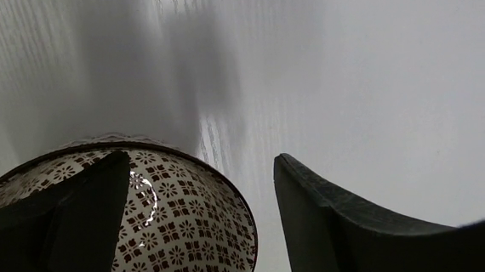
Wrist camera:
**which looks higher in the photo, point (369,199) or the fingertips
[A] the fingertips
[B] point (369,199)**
A

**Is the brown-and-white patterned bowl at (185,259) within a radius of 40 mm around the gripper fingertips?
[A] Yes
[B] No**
B

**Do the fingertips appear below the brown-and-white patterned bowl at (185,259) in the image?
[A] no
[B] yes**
A

